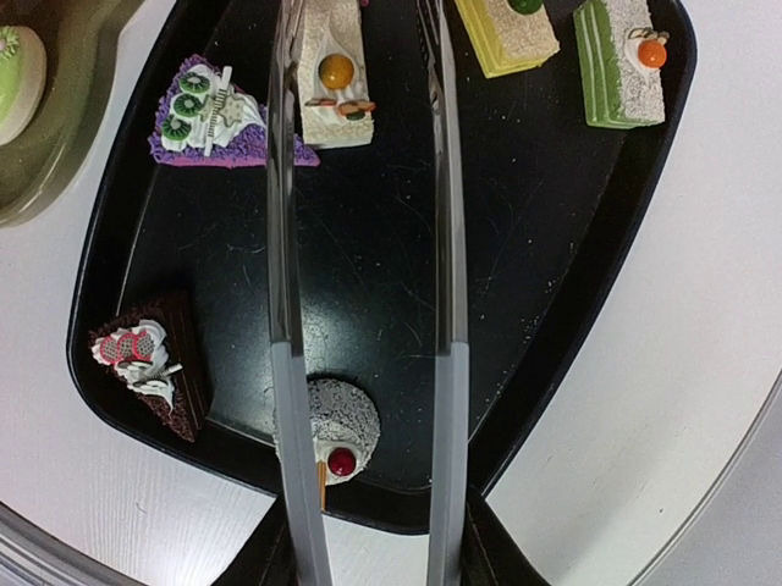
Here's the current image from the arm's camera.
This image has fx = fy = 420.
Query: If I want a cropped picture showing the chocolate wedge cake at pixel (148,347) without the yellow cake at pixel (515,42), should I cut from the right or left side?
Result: right
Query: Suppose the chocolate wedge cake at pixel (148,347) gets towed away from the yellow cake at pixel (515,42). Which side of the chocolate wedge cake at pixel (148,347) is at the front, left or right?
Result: left
